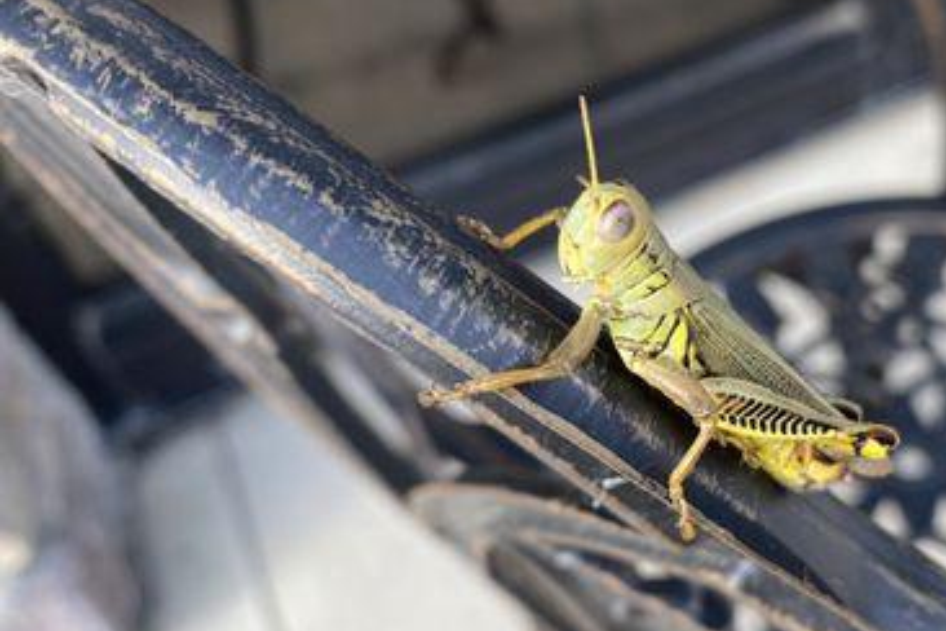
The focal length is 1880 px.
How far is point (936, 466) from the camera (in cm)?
24.5
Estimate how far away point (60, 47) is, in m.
0.130
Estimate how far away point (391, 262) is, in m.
0.133
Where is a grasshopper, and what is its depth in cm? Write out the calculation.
Location: (683, 345)
Endpoints: (461, 221), (880, 474)
Apparent size = √((880 − 461)² + (474 − 221)²) = 489 px
True size ≈ 4.3 cm
Depth = focal length × true size ÷ apparent size = 1880 × 4.3 ÷ 489 = 16.5 cm
